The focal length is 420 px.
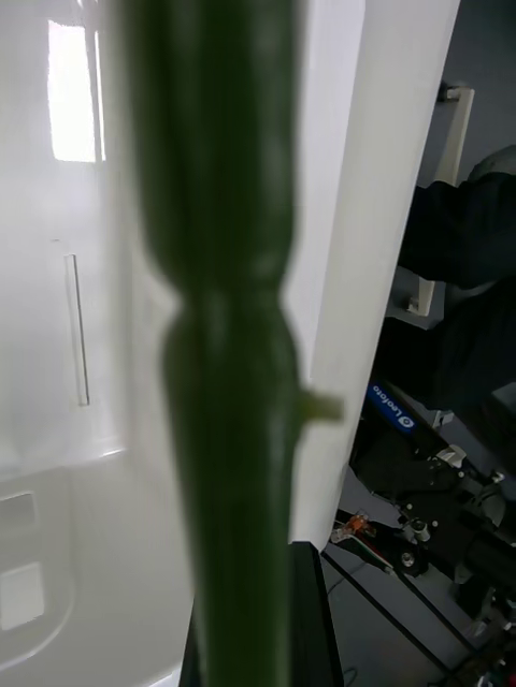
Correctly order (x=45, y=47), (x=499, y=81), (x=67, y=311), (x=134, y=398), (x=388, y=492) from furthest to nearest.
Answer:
(x=499, y=81) > (x=388, y=492) > (x=134, y=398) > (x=67, y=311) > (x=45, y=47)

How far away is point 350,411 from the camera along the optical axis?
1.114ft

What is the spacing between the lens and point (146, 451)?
223 mm

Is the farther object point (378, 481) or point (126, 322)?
point (378, 481)

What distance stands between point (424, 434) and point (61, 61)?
392 millimetres

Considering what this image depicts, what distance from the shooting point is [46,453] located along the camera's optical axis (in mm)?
204

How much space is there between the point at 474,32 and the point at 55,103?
1439mm

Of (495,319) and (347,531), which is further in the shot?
(495,319)

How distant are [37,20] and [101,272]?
0.089 metres

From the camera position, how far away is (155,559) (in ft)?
0.595

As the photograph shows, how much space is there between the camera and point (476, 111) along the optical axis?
1278mm

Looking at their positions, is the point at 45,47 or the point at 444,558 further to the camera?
the point at 444,558

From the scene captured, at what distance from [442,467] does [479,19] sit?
4.487 ft

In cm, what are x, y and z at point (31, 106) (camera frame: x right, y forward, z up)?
(-7.8, 14.8, 8.5)

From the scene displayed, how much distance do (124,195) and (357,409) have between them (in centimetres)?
24.9

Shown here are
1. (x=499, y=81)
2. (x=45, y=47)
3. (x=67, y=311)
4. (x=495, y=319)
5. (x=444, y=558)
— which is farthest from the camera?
(x=499, y=81)

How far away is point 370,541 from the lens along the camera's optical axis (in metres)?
0.434

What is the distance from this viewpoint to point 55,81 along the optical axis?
149 mm

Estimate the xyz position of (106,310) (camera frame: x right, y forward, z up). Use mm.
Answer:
(-66, 192, 16)

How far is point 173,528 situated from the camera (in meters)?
0.195

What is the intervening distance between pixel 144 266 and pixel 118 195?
3.0 centimetres

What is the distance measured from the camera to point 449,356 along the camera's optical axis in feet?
3.060

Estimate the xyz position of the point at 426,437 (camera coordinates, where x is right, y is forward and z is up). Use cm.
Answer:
(16.3, 39.6, -8.7)
